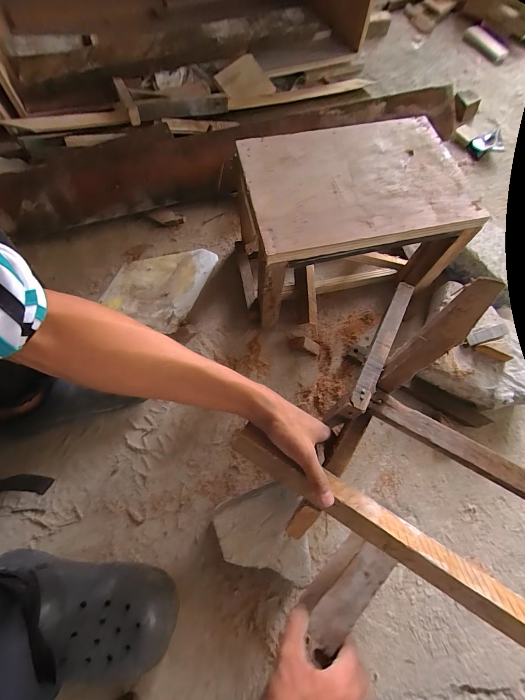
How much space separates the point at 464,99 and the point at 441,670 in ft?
4.145

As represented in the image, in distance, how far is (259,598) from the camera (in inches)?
16.98

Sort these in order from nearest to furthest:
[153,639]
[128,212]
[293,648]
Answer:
[293,648] → [153,639] → [128,212]

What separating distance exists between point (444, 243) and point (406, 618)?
0.557 metres

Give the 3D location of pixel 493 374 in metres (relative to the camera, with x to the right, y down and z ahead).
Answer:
(0.384, 0.042, 0.500)

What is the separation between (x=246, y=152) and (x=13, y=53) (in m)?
0.597

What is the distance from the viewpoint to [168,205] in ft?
2.210

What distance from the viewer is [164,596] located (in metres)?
0.388

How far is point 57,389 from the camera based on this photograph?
441 mm

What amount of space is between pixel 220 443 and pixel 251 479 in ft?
0.255

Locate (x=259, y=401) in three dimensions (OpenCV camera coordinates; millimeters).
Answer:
(-4, 58, 338)

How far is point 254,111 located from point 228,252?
1.276 feet

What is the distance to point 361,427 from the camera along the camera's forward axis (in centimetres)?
38.1

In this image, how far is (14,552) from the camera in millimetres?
428

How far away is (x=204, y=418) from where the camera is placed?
52.3 centimetres

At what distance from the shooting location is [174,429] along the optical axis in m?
0.517

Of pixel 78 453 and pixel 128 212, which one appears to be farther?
pixel 128 212

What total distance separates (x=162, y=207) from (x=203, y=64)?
0.482 m

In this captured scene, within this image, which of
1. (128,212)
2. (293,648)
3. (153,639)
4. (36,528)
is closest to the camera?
(293,648)

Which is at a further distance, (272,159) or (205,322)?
(205,322)

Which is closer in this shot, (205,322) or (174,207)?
(205,322)

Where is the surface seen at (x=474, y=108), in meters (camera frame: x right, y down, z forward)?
(0.619, -0.703, 0.876)

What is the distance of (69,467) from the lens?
48.7 centimetres
